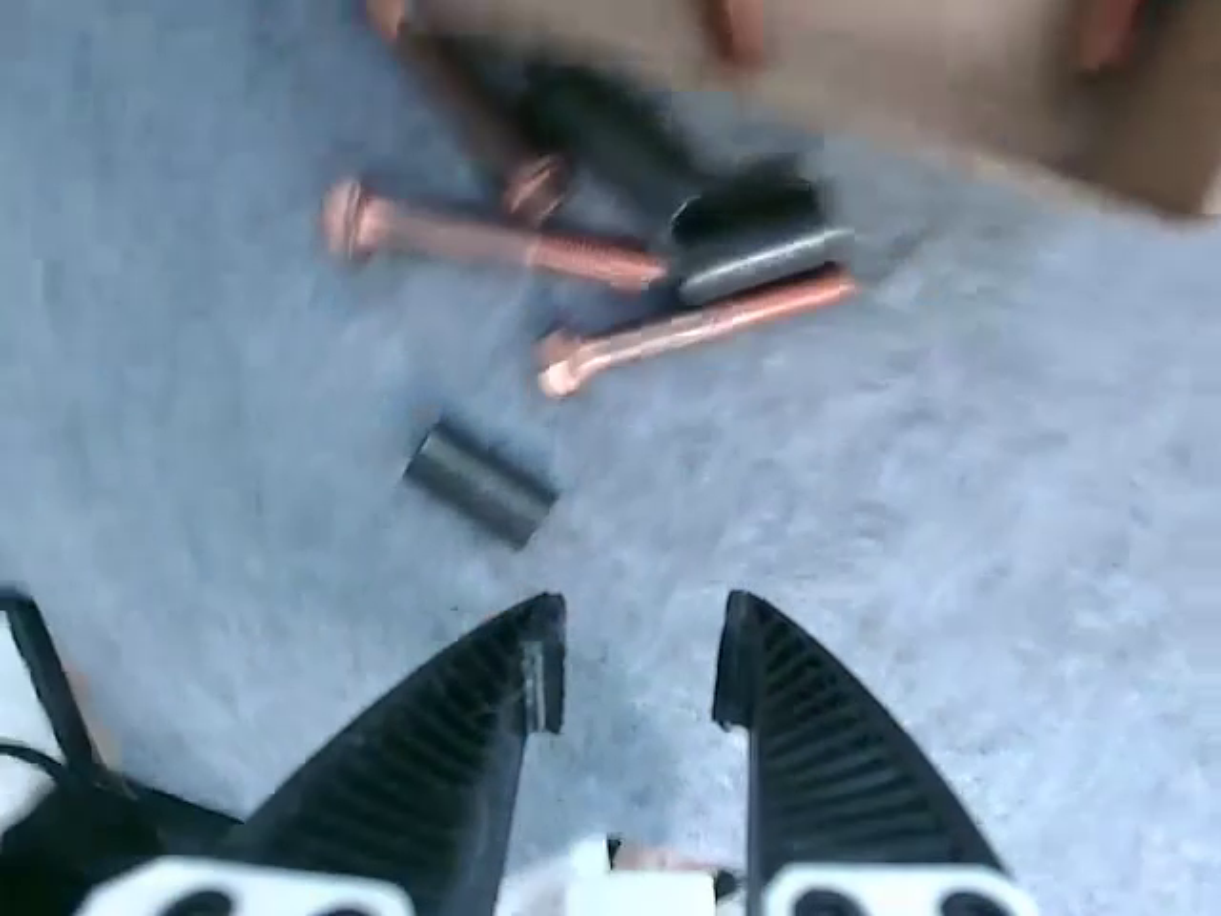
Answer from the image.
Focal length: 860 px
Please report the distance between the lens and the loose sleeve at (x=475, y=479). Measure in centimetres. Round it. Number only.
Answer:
20
